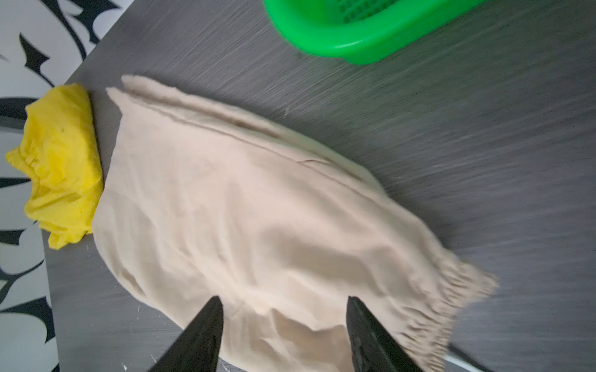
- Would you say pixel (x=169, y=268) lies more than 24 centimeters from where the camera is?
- yes
